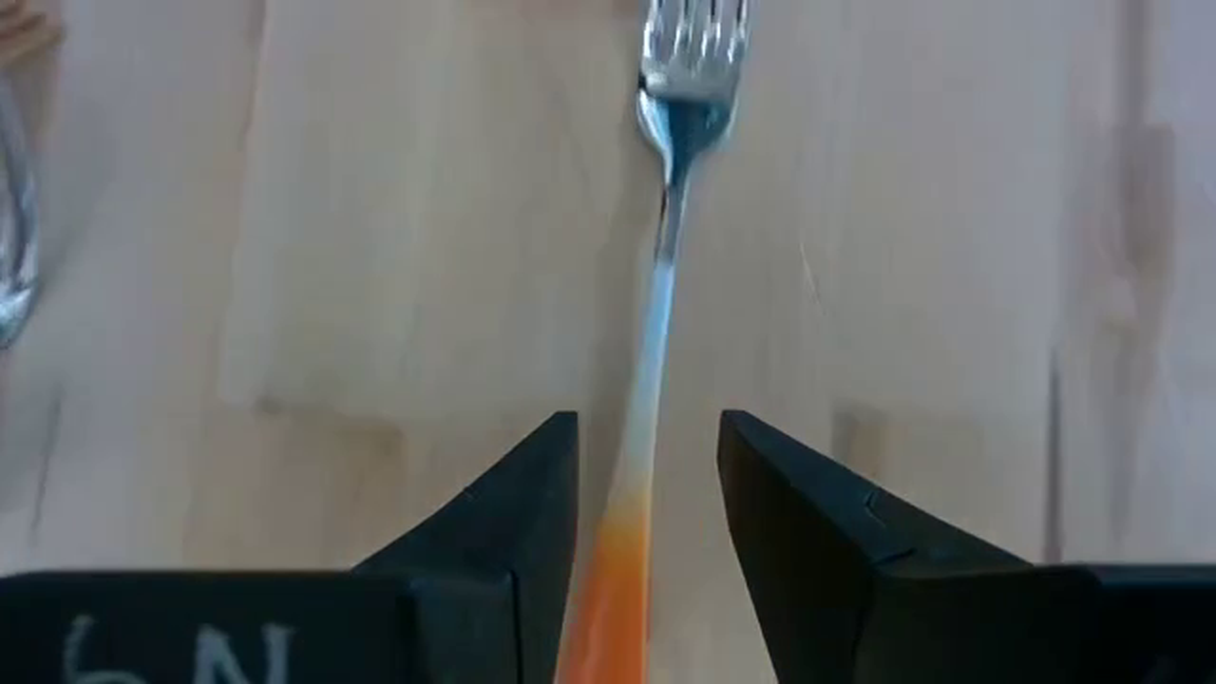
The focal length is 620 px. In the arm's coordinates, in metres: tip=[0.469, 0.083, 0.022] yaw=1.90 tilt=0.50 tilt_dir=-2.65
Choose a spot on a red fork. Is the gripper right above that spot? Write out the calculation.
Red fork: at (656, 325)
Where the gripper would land: (664, 439)
Offset right in the image ≈ -0.001 m
Offset up in the image ≈ 0.024 m
Image right, in the arm's axes = (cos(yaw), sin(yaw)) = (cos(1.90), sin(1.90)) = (-0.323, 0.946)
Image up, in the arm's axes = (-sin(yaw), cos(yaw)) = (-0.946, -0.323)
Move = offset right · image right + offset up · image up = -0.001 · (-0.323, 0.946) + 0.024 · (-0.946, -0.323) = (-0.022, -0.009) m
New position = tip + move = (0.469, 0.083) + (-0.022, -0.009) = (0.447, 0.074) m
Distance to move = √((-0.022)² + (-0.009)²) = 0.024 m
Lined up (within 0.02 m)? 0.024 ≥ 0.02, so no
